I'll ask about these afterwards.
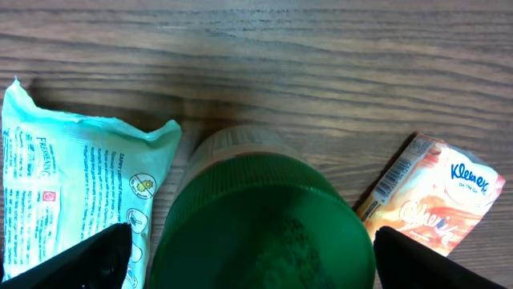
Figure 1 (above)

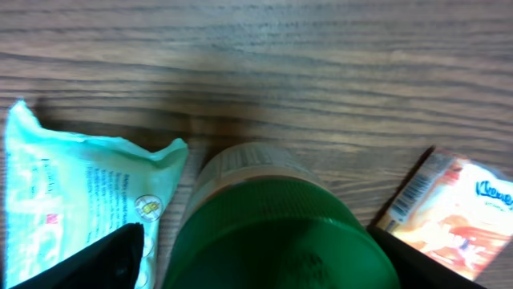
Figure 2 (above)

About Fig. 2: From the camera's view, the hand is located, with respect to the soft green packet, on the right.
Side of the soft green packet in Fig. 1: left.
